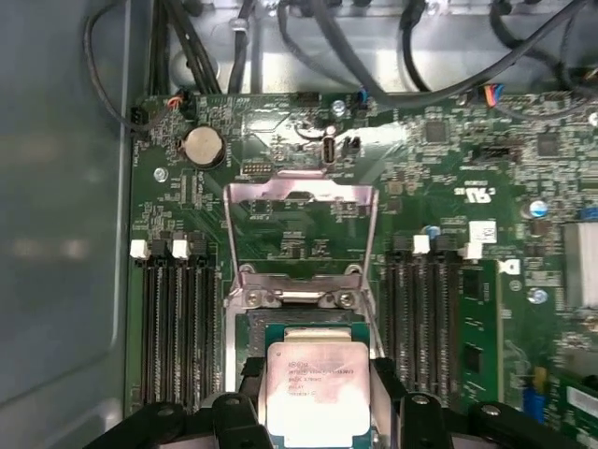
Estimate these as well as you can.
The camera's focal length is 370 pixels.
Input: How far does the camera sit from the point at (402, 247)?
Output: 17.9 centimeters
Input: camera to the point at (252, 316) distance pls
Output: 18.4 centimeters
Input: distance camera the point at (510, 36)
Output: 18.4 centimeters
Input: Tell me how far into the scene the point at (348, 212) sits, measured from the camera.
Output: 19.3 centimeters
